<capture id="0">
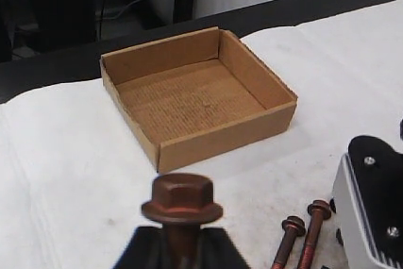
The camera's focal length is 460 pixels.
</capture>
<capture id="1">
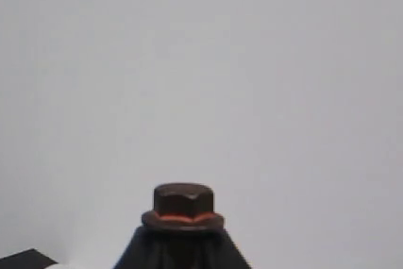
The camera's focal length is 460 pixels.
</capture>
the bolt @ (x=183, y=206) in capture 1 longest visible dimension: 14 millimeters
